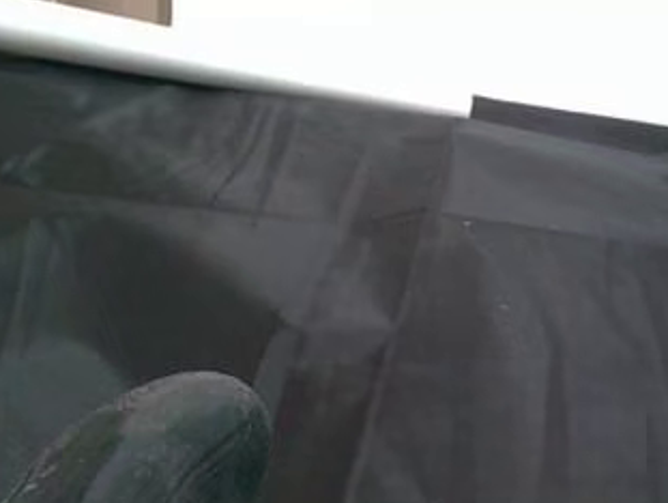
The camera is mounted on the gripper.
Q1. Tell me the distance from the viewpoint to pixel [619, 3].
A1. roughly 0.57 meters

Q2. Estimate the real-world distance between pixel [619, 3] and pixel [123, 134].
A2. roughly 0.34 meters

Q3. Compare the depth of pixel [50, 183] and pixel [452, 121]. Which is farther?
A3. pixel [452, 121]

